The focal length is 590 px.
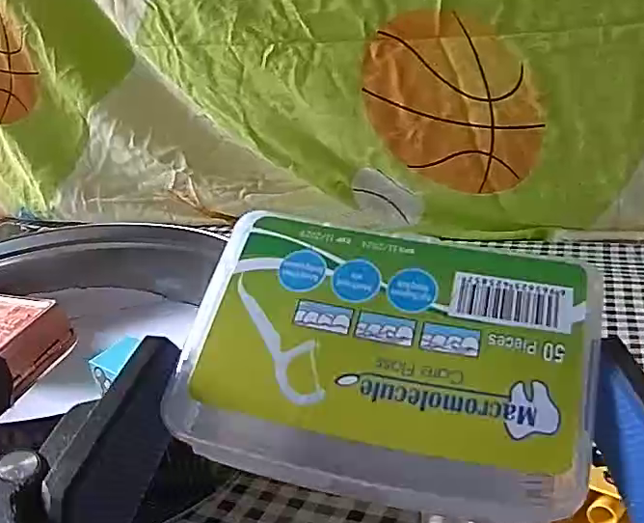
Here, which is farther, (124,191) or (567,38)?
(124,191)

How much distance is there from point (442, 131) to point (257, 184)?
0.193m

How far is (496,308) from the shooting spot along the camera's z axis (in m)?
0.106

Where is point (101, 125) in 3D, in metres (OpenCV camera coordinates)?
(-0.238, -0.138, 0.592)

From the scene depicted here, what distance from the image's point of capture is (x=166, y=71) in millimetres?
549

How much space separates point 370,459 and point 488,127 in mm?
418

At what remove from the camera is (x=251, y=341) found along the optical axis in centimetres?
10.9

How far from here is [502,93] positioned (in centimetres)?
45.3

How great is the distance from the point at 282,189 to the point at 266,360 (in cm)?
47.5

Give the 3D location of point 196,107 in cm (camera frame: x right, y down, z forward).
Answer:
(-12.5, -14.7, 55.6)

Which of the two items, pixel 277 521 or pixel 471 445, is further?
pixel 277 521

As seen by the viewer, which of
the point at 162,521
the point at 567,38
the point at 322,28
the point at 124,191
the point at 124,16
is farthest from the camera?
the point at 124,191

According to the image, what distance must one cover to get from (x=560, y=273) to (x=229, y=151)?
49.2 cm

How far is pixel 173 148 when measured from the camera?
58.3 centimetres

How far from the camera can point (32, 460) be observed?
7.9cm

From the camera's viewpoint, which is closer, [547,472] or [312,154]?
[547,472]

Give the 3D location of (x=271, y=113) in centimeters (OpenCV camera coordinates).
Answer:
(-4.7, -13.3, 52.7)

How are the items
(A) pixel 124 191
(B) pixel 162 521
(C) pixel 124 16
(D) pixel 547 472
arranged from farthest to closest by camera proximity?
(A) pixel 124 191 > (C) pixel 124 16 > (B) pixel 162 521 > (D) pixel 547 472

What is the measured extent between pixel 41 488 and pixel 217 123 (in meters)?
0.511

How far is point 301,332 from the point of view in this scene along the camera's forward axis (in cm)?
10.9

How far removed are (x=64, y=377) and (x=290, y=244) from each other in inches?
10.98

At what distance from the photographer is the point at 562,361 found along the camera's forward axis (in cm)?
9.9

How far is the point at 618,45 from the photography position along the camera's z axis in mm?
409
